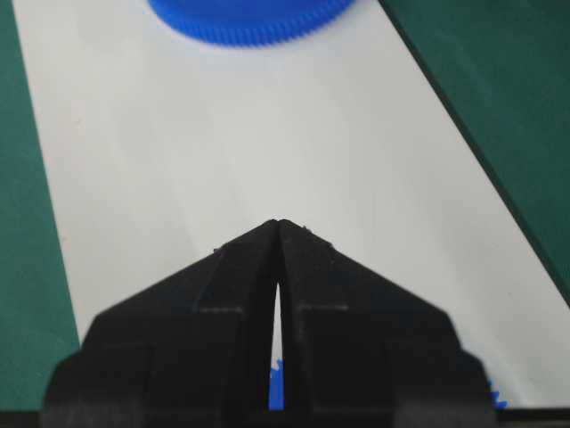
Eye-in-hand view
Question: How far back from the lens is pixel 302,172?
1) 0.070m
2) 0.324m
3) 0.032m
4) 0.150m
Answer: 2)

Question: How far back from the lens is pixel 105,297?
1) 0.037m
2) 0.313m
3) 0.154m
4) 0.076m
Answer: 2)

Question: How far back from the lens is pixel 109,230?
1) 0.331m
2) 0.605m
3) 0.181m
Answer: 1)

